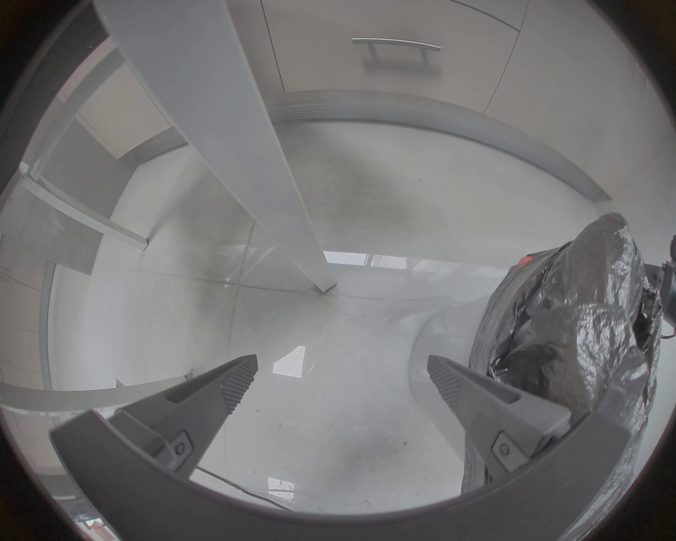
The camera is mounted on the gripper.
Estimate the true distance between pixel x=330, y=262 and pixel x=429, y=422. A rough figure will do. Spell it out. Thirty centimetres
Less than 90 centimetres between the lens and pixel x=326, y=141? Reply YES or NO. YES
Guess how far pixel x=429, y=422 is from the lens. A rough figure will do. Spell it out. Twenty-one centimetres
